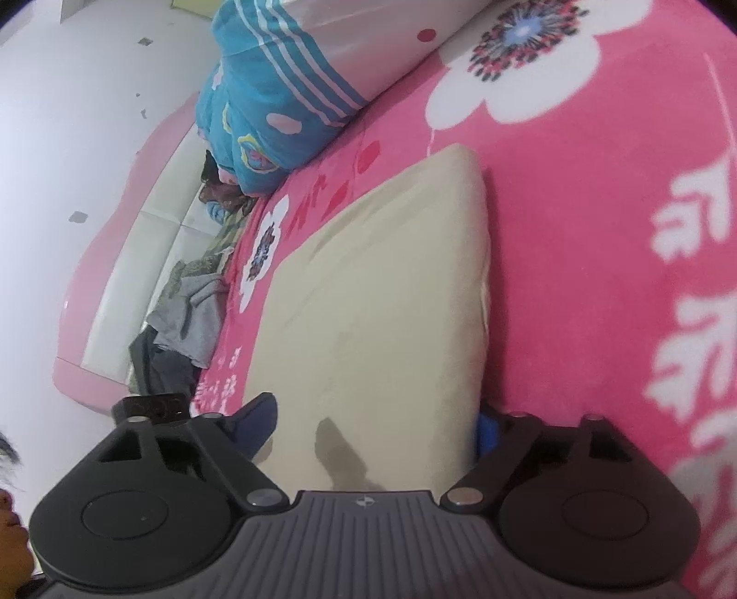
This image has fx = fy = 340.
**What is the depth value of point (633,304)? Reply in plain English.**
Point (633,304) is at a depth of 89 mm.

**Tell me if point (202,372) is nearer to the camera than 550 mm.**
No.

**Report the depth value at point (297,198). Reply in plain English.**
The z-distance from the camera to point (297,198) is 592 mm.

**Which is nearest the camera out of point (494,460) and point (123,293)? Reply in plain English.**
Weighing point (494,460) against point (123,293) for camera distance, the nearer is point (494,460).

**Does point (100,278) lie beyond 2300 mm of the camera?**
No.

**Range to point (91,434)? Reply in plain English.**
The camera sees point (91,434) at a depth of 955 mm.

